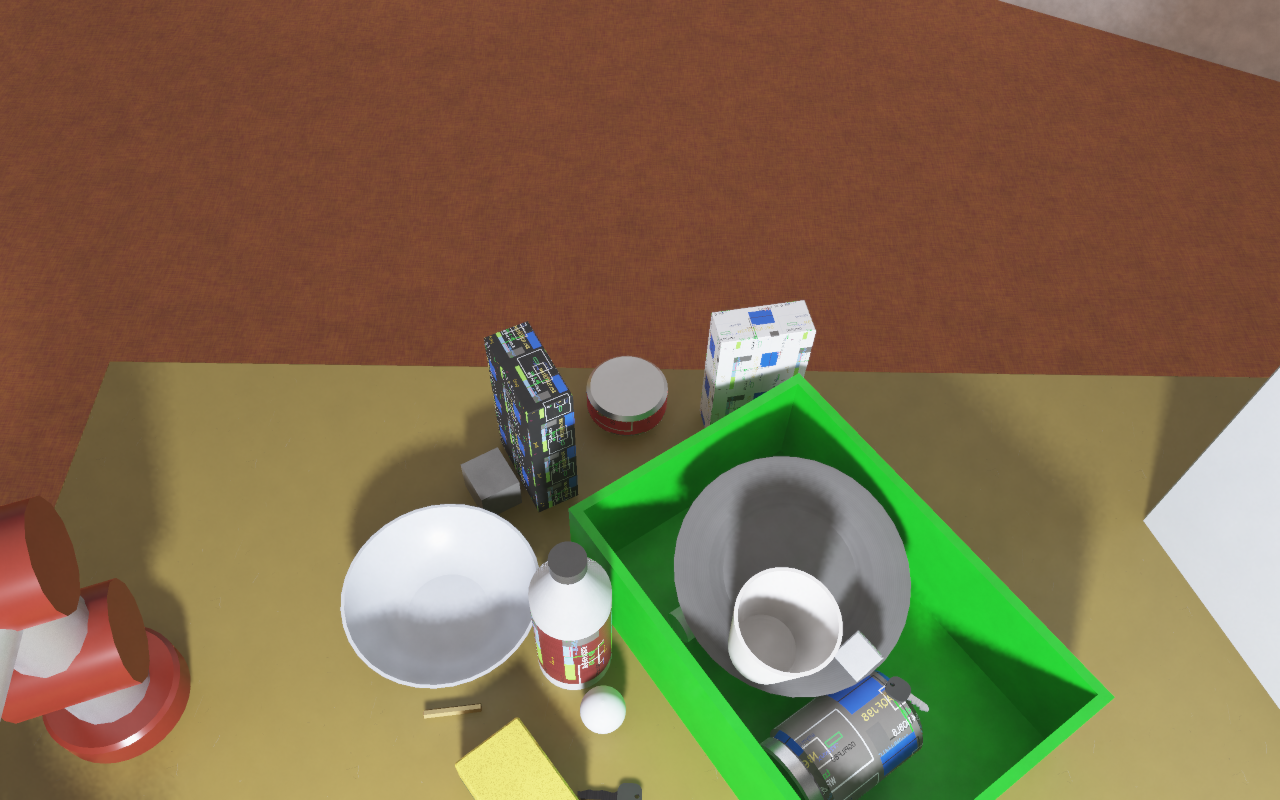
**How far back from the lens is the box @ (533, 415)? Give it in mm.**
871

**How far back from the lens is the surface at (310, 103)? Give it in mm.**
2558

**How far back from the lens is the key @ (903, 692)? Give it in mm.**
821

**How far back from the lens is the ball @ (602, 709)? Give it in mm.**
856

**How far back from the lens is the block @ (491, 482)? Give it in mm.**
979

